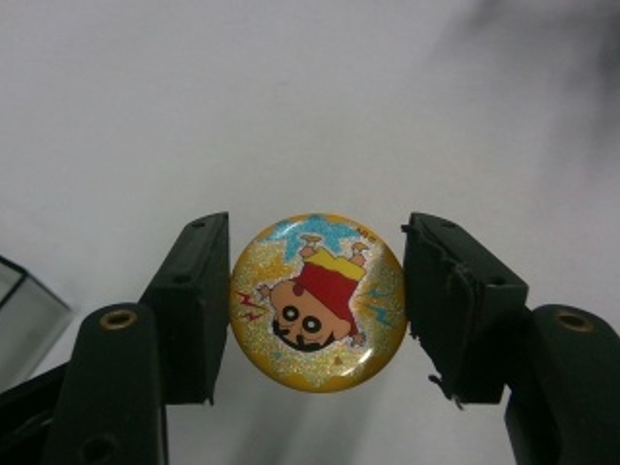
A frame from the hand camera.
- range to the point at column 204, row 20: 25.2 centimetres.
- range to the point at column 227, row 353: 15.7 centimetres.
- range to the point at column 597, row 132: 22.3 centimetres.
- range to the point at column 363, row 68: 23.8 centimetres.
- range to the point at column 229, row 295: 9.0 centimetres.
